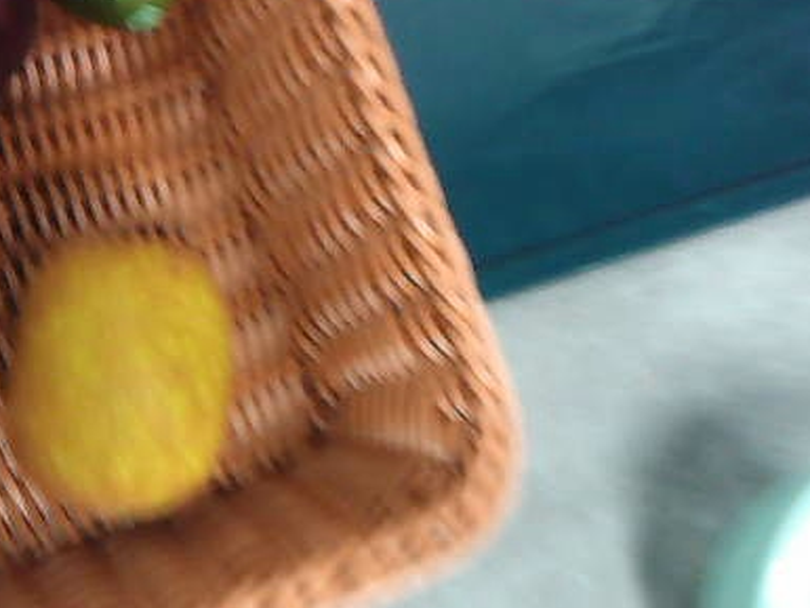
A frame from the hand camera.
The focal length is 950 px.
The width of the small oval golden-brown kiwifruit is 0.06 m.
